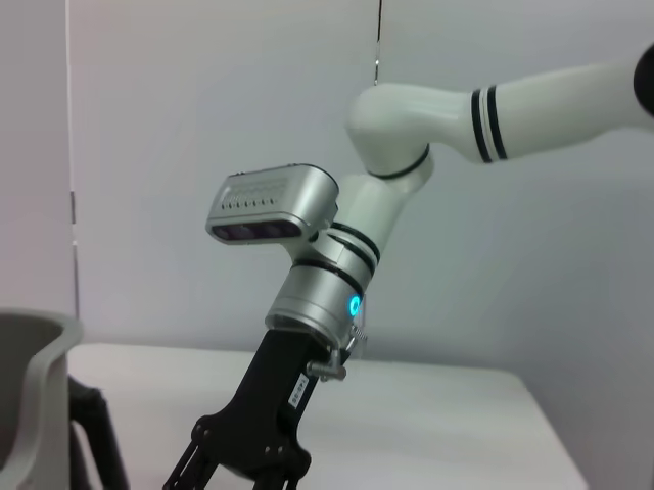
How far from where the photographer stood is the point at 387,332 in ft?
2.680

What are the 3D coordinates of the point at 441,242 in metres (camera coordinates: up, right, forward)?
(0.008, 0.155, 0.793)

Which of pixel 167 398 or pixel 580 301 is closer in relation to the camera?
pixel 167 398

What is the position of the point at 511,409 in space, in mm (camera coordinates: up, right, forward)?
(-173, 204, 671)

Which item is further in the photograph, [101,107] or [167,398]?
[101,107]

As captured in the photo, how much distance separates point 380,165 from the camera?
1.661ft

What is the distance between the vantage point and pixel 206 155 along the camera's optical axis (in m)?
0.793

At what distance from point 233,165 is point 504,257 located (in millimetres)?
364

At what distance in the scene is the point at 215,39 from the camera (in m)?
0.768

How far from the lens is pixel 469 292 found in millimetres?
803

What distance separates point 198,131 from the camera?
0.788 m

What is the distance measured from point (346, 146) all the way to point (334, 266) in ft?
1.187

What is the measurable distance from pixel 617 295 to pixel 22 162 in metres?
0.773

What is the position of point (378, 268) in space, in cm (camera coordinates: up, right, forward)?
(-2.6, 7.5, 80.2)

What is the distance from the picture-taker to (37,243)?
81.9cm

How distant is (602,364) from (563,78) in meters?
0.499

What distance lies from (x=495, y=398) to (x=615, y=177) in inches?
12.31

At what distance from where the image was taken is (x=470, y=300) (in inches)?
31.70

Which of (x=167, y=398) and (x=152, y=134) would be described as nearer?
(x=167, y=398)

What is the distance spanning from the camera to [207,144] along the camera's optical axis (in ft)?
2.594

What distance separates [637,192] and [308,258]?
0.509 m
